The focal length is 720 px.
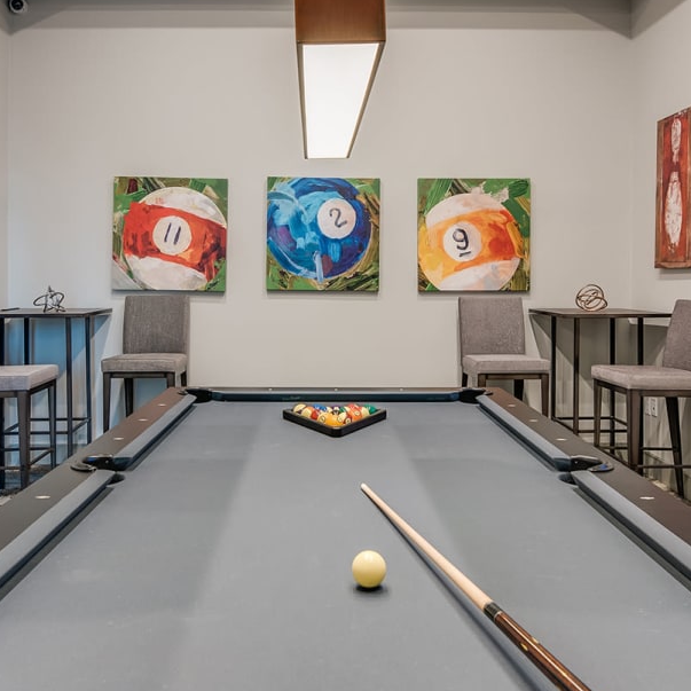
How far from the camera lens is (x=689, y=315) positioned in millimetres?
3679

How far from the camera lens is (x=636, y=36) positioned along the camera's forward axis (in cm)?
446

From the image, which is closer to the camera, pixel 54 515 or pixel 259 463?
pixel 54 515

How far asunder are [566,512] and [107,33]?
166 inches

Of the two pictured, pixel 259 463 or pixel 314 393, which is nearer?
pixel 259 463

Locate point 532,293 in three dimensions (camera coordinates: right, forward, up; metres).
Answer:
(1.21, 4.63, 0.34)

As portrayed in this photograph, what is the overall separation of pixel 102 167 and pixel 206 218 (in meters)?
0.74

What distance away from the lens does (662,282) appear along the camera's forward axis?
4192 millimetres

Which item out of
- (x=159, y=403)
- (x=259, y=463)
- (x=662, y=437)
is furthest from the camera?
(x=662, y=437)

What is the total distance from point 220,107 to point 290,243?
97 centimetres

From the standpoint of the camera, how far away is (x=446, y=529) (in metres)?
1.40

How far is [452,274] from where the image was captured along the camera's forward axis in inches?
180

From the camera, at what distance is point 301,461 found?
6.33 ft

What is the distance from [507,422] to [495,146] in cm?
278

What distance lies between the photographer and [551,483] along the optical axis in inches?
67.9

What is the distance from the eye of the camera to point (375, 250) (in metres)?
4.54

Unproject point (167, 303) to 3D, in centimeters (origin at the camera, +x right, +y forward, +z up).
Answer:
(-109, 444, 27)

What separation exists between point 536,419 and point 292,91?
9.97 feet

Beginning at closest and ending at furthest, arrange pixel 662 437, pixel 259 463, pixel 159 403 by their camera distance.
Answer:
1. pixel 259 463
2. pixel 159 403
3. pixel 662 437

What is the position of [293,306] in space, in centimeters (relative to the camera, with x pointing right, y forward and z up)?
(-33, 460, 25)

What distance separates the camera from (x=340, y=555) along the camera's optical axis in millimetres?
1287

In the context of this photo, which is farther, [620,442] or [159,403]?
[620,442]

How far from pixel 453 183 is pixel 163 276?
1923 mm
